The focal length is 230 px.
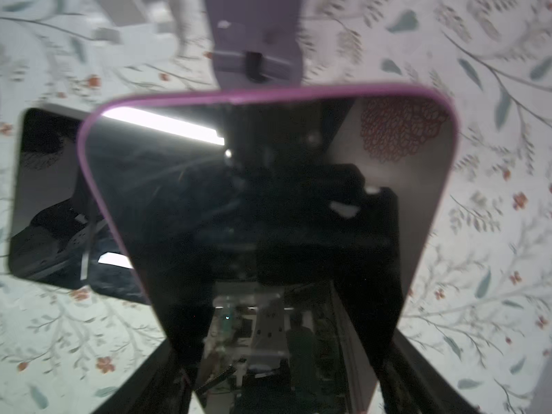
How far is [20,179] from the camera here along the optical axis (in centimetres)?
21.6

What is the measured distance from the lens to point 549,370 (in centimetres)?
25.7

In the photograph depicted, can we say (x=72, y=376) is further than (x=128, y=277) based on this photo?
Yes

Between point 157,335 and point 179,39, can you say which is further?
point 157,335

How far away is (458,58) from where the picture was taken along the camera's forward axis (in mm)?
213

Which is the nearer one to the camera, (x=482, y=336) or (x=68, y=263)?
(x=68, y=263)

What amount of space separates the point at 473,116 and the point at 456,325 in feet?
0.688

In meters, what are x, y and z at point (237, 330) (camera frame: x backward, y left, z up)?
(-0.065, 0.010, -0.032)

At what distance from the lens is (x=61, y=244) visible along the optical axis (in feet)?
0.731

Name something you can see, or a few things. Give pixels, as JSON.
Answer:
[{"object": "phone", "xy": [269, 200]}]

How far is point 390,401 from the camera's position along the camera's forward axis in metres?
0.066

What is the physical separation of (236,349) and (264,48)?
16.9 centimetres

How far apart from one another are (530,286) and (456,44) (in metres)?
0.256

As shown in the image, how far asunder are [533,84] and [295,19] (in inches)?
10.25

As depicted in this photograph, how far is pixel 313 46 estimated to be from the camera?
8.30 inches

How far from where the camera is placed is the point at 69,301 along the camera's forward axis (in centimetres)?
23.8

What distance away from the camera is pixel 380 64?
213 millimetres

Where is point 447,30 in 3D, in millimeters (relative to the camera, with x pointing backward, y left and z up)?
(-210, -166, 159)
